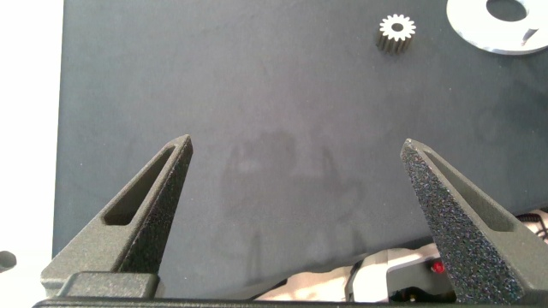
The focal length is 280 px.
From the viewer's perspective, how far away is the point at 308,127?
1.093 feet

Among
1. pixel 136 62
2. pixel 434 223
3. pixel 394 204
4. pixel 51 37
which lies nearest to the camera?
pixel 434 223

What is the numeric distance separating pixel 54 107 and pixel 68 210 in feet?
0.518

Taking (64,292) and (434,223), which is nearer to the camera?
(64,292)

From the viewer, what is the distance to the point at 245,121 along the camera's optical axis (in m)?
0.344

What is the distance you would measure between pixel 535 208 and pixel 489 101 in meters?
0.125

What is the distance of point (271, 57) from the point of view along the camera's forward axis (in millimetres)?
374

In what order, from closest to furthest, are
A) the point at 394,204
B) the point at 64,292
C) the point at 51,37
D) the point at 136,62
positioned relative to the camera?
the point at 64,292 → the point at 394,204 → the point at 136,62 → the point at 51,37

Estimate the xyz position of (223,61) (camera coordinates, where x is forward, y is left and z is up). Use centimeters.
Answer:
(38.1, 6.9, 12.7)

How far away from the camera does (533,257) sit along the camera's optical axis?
6.9 centimetres

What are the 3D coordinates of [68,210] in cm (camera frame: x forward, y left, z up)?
(32.6, 24.2, -6.7)

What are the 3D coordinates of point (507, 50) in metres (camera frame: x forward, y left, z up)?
(0.335, -0.284, 0.126)

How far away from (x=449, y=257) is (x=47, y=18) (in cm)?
61.1

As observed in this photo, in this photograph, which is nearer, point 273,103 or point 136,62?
point 273,103

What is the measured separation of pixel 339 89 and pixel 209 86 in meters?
0.169

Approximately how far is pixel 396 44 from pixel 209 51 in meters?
0.247

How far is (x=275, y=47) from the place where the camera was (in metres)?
0.380

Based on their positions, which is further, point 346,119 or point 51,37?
point 51,37

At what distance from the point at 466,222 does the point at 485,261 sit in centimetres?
1.1

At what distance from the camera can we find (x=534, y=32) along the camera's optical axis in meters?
0.330

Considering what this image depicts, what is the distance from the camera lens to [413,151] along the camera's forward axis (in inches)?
4.53

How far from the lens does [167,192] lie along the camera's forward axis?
9.4 cm

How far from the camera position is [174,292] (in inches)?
11.16
